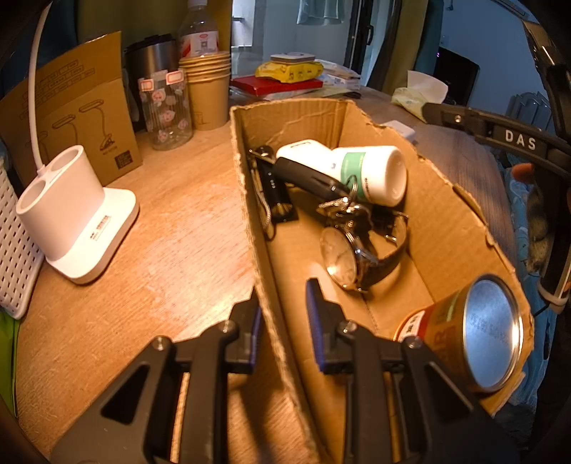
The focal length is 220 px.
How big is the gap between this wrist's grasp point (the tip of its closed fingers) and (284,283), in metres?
0.008

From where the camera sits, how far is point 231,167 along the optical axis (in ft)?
0.730

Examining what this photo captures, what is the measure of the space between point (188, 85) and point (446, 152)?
1.440 ft

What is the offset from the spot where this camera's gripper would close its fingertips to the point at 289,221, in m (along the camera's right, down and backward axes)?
(0.005, -0.042, -0.041)

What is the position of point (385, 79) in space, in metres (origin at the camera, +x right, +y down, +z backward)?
(0.535, -0.791, -0.856)

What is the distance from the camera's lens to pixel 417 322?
0.093 meters

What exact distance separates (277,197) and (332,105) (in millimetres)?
122

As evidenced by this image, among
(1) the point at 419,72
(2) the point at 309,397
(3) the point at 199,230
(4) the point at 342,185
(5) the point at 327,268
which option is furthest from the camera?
(1) the point at 419,72

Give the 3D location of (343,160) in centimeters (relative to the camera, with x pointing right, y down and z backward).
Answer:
(4.4, -5.1, -15.1)

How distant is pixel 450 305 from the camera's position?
0.070 meters

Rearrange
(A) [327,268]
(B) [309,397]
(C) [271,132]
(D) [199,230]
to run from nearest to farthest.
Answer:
(B) [309,397] → (A) [327,268] → (D) [199,230] → (C) [271,132]

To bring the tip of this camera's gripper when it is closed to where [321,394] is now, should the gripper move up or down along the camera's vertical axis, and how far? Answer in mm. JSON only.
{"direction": "down", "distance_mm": 54}

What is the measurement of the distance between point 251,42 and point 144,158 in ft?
7.157

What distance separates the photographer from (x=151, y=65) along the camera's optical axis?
0.687 feet

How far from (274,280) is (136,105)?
1.155 feet

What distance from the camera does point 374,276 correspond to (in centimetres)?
11.1

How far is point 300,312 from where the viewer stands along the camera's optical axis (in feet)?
0.413

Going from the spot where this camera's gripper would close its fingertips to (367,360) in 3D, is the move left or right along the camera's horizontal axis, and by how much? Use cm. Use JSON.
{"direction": "right", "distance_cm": 2.8}

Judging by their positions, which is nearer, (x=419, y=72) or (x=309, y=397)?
(x=309, y=397)

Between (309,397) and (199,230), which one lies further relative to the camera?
(199,230)

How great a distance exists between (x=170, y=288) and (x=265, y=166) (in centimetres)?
12.0

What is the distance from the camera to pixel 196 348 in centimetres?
6.4

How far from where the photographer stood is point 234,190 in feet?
0.649

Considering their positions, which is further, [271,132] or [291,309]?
[271,132]

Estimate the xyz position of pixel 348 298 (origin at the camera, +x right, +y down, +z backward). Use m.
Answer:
(0.042, 0.044, -0.132)

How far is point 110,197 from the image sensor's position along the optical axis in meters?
0.166

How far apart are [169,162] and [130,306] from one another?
0.176 meters
